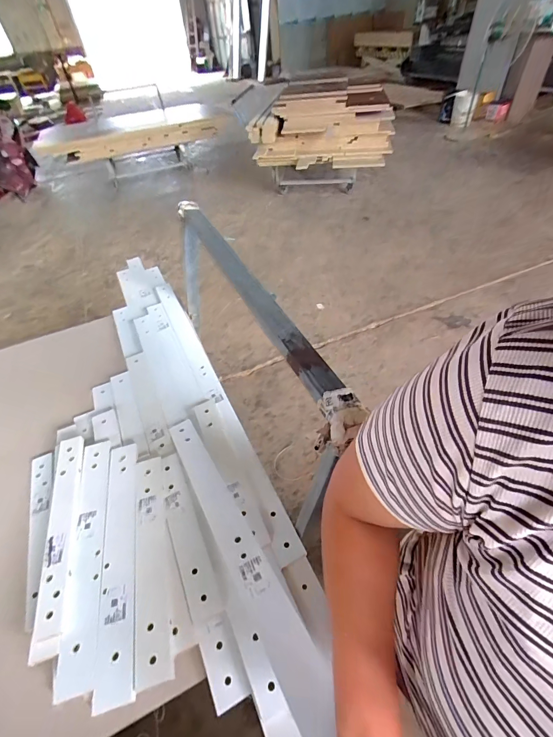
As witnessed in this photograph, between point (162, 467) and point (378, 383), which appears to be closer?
point (162, 467)

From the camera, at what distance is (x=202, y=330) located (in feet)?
6.772

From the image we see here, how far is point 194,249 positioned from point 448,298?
1.697 meters

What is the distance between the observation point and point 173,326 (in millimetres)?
1202

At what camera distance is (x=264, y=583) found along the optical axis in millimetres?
507

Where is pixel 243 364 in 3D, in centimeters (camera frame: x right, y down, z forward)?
(-18.2, -2.5, 185.5)

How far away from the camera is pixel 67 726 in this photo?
1.823ft

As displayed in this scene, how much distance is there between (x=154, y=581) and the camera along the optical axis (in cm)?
62.7

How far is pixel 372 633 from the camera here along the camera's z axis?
1.062ft

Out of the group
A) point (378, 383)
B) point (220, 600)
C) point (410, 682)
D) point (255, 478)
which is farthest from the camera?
point (378, 383)

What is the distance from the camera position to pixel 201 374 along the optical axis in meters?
1.028

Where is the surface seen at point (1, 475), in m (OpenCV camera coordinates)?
(-0.682, 0.265, 0.827)

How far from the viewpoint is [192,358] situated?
1079mm

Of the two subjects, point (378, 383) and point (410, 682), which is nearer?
point (410, 682)

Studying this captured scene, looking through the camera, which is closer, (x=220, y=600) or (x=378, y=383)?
(x=220, y=600)

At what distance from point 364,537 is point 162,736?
108.2cm

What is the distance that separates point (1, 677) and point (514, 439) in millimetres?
914

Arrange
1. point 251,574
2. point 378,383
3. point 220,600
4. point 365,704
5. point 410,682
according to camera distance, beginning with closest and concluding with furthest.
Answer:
point 365,704, point 410,682, point 251,574, point 220,600, point 378,383

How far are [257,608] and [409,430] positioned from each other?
1.332 feet

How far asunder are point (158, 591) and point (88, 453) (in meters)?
0.369

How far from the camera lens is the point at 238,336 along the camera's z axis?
2090mm

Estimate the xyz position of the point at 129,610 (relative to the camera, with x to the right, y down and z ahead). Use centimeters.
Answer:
(-26.3, 43.5, 59.9)

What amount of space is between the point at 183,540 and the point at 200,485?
0.356ft
